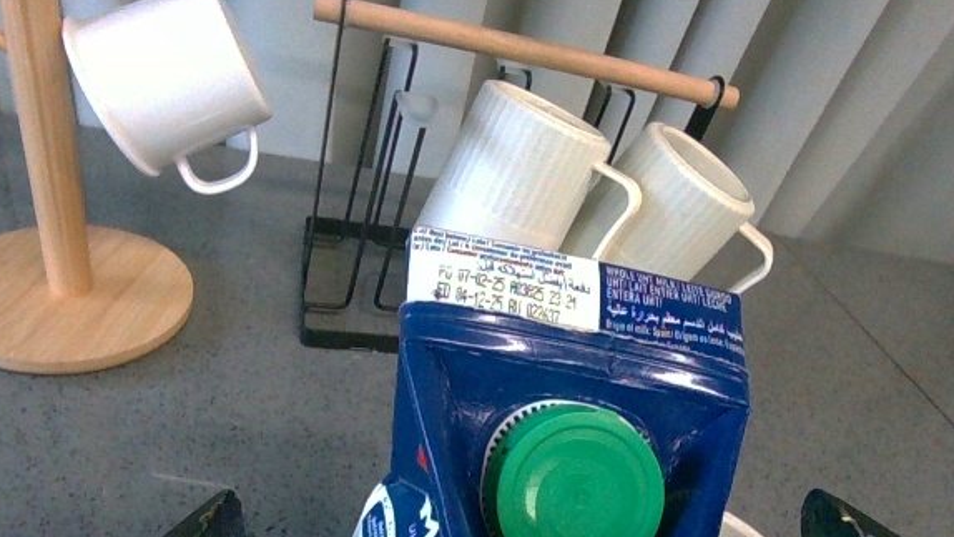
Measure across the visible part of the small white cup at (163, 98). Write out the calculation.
Real span ≈ 7.0 cm
Opposite edges: (101, 123), (251, 63)
Span in pixels = √((251 − 101)² + (123 − 63)²) = 162 px
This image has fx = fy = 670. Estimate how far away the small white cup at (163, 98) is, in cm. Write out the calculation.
Depth = focal length × real span ÷ span in pixels = 670 × 7.0 ÷ 162 = 29.0 cm
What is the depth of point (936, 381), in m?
0.578
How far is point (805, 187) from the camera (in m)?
0.707
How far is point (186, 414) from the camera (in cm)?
33.5
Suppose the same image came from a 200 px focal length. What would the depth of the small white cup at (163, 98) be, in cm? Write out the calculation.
Depth = focal length × real span ÷ span in pixels = 200 × 7.0 ÷ 162 = 8.6 cm
